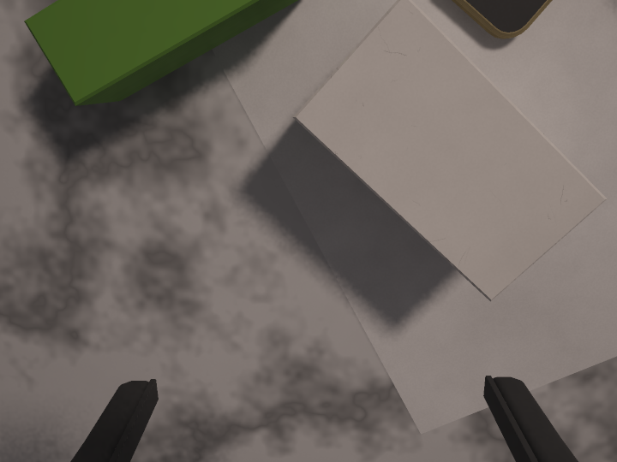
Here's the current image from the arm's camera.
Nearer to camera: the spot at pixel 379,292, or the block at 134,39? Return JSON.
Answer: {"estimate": "block at 134,39"}
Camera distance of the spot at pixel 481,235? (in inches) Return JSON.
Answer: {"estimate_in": 7.5}
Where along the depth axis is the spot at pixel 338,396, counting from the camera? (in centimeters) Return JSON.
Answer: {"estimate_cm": 27.2}
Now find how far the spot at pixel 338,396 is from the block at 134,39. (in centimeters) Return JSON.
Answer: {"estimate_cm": 18.8}
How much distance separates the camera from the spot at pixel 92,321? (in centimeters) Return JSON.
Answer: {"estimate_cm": 26.9}
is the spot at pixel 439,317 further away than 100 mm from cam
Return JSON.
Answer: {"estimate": true}
